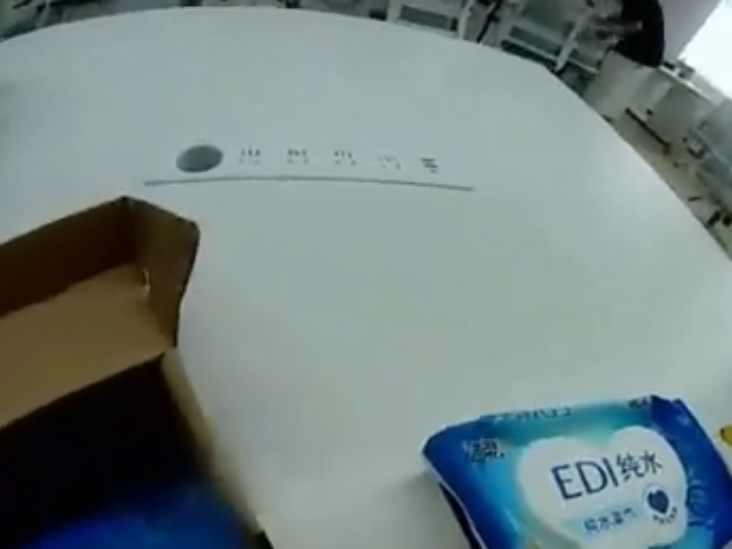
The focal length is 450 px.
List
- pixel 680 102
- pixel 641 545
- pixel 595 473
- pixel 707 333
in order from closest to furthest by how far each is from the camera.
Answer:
pixel 641 545, pixel 595 473, pixel 707 333, pixel 680 102

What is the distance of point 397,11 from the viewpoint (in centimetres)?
215.4

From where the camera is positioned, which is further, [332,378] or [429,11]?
[429,11]

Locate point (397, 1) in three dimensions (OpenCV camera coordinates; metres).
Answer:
(0.052, -1.480, 2.102)

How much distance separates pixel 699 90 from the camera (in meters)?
3.054

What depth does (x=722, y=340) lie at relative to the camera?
14.16 inches

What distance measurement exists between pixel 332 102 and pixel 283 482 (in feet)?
1.338

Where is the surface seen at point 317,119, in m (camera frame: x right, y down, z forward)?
(-0.058, -0.160, 0.447)

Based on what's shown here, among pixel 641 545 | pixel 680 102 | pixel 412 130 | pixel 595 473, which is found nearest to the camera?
pixel 641 545

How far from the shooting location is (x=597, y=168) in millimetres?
561

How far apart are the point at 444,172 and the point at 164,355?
0.348 meters

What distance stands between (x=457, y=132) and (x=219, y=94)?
276mm

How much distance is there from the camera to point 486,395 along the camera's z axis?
25.3cm

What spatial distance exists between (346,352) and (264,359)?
0.159 ft

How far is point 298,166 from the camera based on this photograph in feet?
1.240

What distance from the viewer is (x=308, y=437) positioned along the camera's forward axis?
21.5 cm

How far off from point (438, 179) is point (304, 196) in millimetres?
134

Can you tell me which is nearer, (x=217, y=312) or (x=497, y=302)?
(x=217, y=312)

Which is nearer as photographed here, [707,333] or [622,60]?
[707,333]

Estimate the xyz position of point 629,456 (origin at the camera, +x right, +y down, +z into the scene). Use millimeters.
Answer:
(135, 94, 189)

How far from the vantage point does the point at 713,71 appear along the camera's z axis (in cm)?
308.7

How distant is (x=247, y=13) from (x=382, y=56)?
0.295 metres

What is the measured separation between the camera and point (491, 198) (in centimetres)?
41.5
